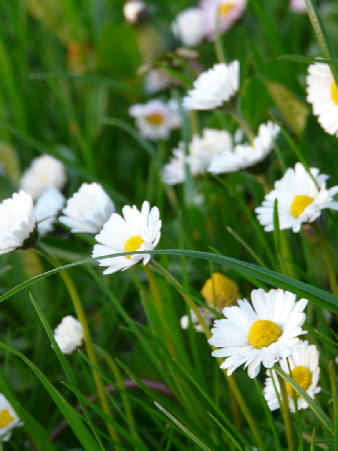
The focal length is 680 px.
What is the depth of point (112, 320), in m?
0.199
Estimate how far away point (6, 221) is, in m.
0.153
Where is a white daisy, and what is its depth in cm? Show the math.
Pixel: (258, 330)
Opposite edges: (215, 356), (306, 300)
Size in the image = sqrt((306 - 215)^2 + (356 - 300)^2) = 107 px
True size: about 2.0 cm
Depth = focal length * true size / size in the image = 680 * 2.0 / 107 = 12.7 cm
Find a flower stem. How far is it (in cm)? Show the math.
Pixel: (86, 340)
Opposite edges: (43, 248), (118, 447)
Size in the image = sqrt((118 - 43)^2 + (447 - 248)^2) = 213 px
True size: about 4.7 cm
Depth = focal length * true size / size in the image = 680 * 4.7 / 213 = 15.0 cm
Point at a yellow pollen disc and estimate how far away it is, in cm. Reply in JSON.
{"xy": [220, 291], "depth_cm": 16.3}
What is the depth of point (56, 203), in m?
0.194
